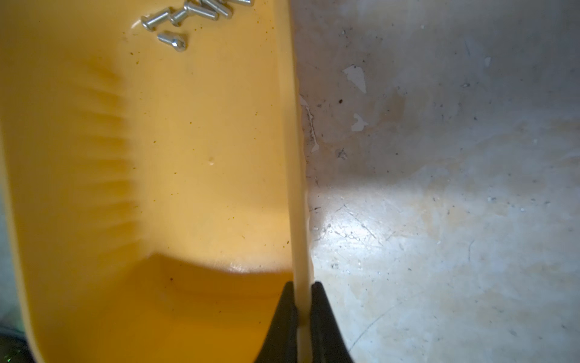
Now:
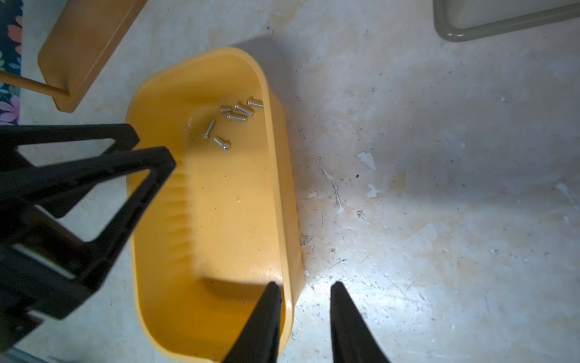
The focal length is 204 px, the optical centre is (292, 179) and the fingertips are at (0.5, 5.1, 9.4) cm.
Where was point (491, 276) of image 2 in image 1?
[481, 226]
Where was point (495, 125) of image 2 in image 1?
[536, 32]
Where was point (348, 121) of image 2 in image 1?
[333, 14]
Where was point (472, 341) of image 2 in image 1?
[445, 288]
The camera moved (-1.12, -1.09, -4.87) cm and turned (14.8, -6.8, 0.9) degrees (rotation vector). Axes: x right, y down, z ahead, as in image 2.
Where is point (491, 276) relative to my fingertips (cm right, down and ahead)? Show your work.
Same point in image 1: (481, 226)
Lens distortion: small
Corrected for the turn = (481, 226) rotated by (-14.8, 6.8, -0.9) degrees = (559, 294)
Parallax in x = 559 - 491 = 68 px
Pixels from centre = 559 - 292 = 267 px
Depth = (focal length * move right - pixels from centre * move ahead) / parallax = (204 * (-1.12) - 267 * (-4.87)) / 68 = (-228.48 - (-1300.29)) / 68 = 1071.81 / 68 = 15.8 cm
Right of the camera ≈ 15.5 cm
Down from the camera ≈ 7.0 cm
From the fingertips = (right, down, depth) - fingertips = (15.5, 7.0, 15.8) - (0.5, 5.1, 9.4) = (15.0, 1.9, 6.4) cm
Between the fingers? no
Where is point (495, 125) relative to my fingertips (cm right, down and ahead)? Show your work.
Same point in image 1: (536, 32)
Lens distortion: small
Corrected for the turn = (536, 32) rotated by (-14.8, 6.8, -0.9) degrees = (557, 82)
Parallax in x = 557 - 495 = 62 px
Pixels from centre = 557 - 292 = 265 px
Depth = (focal length * move right - pixels from centre * move ahead) / parallax = (204 * (-1.12) - 265 * (-4.87)) / 62 = (-228.48 - (-1290.55)) / 62 = 1062.07 / 62 = 17.1 cm
Right of the camera ≈ 17.1 cm
Down from the camera ≈ -4.2 cm
From the fingertips = (right, down, depth) - fingertips = (17.1, -4.2, 17.1) - (0.5, 5.1, 9.4) = (16.6, -9.3, 7.7) cm
Between the fingers? no
